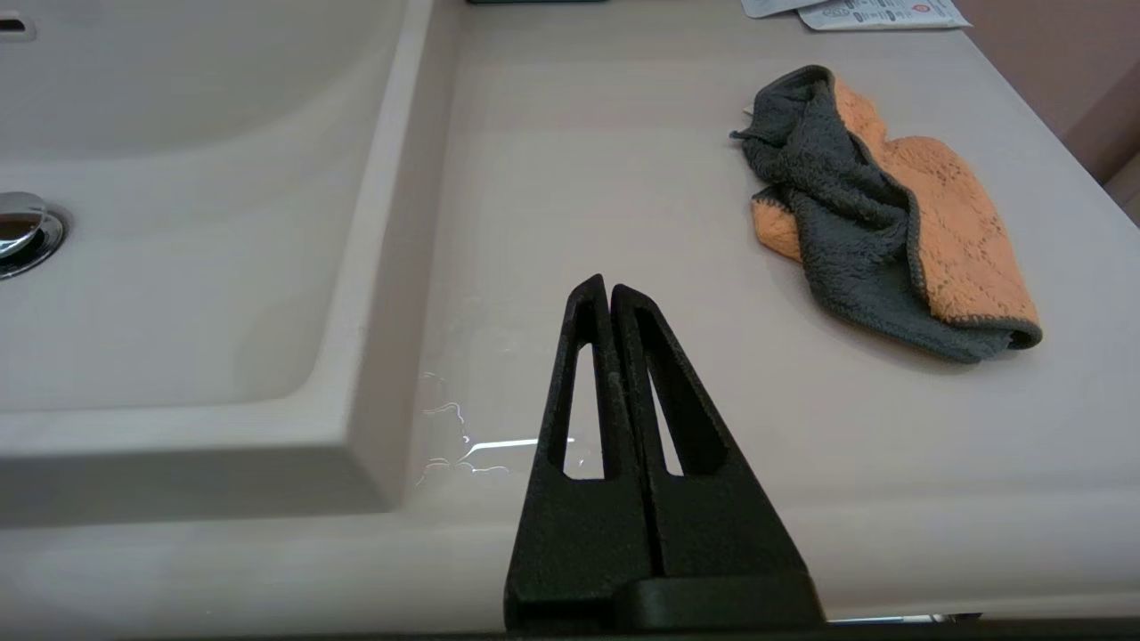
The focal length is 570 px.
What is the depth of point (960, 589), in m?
0.20
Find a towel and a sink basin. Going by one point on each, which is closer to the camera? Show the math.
Towel: at (873, 210), depth: about 27.0 cm
Sink basin: at (207, 121), depth: about 41.2 cm
Comparison: 27.0 < 41.2
Closer to the camera: towel
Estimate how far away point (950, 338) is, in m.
0.24
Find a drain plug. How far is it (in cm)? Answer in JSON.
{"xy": [33, 230], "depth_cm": 37.2}
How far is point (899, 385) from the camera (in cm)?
24.6
